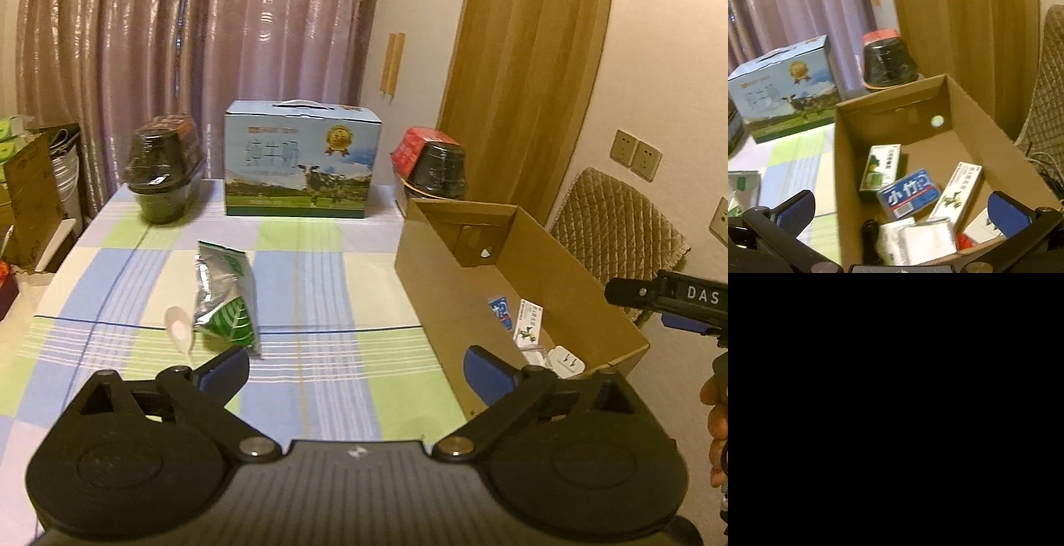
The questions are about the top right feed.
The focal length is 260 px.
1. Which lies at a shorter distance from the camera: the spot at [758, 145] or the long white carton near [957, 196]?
The long white carton near [957, 196]
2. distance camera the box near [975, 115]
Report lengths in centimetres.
38 cm
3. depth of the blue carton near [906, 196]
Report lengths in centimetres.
38 cm
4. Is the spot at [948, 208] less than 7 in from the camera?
No
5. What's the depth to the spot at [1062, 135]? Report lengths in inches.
28 in
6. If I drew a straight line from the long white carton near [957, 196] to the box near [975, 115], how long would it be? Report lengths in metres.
0.12 m
